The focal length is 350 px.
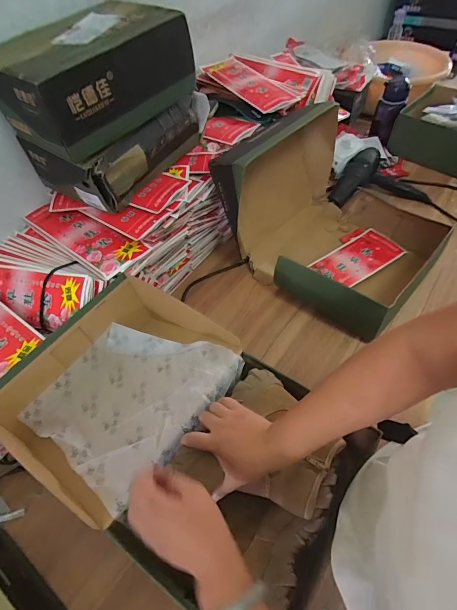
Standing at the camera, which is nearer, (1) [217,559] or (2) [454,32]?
(1) [217,559]

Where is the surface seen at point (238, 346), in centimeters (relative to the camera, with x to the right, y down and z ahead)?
(1.7, 7.2, 59.9)

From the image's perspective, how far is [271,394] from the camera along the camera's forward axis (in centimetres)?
52.7

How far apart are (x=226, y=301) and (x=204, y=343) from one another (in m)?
0.236

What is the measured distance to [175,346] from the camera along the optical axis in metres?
0.647

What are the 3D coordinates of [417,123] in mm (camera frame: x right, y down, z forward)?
(579, -556, 1061)

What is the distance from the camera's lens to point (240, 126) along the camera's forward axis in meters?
0.858

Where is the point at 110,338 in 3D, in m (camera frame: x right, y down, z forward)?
(-0.228, 0.064, 0.670)

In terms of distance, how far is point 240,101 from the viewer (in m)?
0.885

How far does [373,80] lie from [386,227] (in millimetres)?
657

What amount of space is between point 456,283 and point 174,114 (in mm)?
738

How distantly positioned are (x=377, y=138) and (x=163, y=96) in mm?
793

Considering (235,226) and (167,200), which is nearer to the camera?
(167,200)

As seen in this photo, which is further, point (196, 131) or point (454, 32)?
point (454, 32)

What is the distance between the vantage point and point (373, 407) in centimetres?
38.0

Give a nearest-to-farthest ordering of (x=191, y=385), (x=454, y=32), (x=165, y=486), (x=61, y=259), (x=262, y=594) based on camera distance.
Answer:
(x=262, y=594)
(x=165, y=486)
(x=191, y=385)
(x=61, y=259)
(x=454, y=32)

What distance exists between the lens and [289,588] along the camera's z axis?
0.409 metres

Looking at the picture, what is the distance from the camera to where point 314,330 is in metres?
0.776

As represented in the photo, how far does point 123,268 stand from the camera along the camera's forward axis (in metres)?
0.672

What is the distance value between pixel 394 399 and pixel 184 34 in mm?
703

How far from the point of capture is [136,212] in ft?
2.342

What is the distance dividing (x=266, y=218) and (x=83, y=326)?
505 mm

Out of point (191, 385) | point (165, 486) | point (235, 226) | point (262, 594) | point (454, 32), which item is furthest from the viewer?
point (454, 32)
